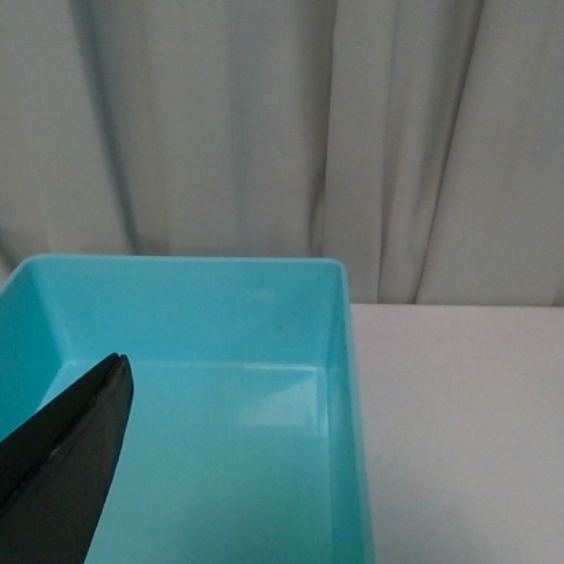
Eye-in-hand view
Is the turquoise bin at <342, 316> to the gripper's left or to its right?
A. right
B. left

A.

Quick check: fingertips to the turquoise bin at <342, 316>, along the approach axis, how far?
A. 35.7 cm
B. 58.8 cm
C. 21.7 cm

C.

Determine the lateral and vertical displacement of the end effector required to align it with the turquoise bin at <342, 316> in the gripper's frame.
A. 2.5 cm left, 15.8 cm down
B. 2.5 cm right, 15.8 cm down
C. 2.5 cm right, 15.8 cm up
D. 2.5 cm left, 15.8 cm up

B.

